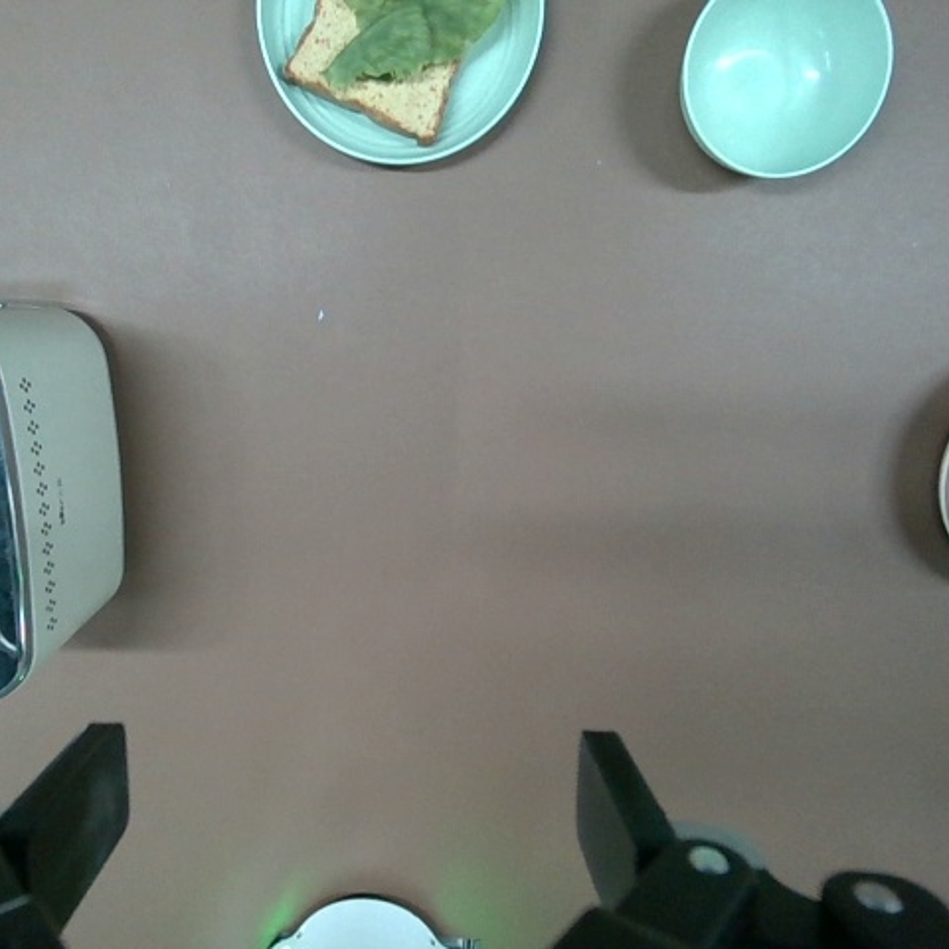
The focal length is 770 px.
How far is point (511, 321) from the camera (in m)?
0.588
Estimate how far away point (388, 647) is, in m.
0.651
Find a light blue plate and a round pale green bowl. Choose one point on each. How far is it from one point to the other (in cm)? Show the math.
Light blue plate: pixel (495, 74), depth ≈ 53.7 cm
Round pale green bowl: pixel (783, 78), depth ≈ 53.6 cm
Difference in the image plane ≈ 20.4 cm
Depth difference = 53.7 − 53.6 = 0.1 cm
Straight-line distance = √(difference in the image plane² + depth difference²) = √(20.4² + 0.1²) = 20.4 cm
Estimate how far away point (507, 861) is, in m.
0.694
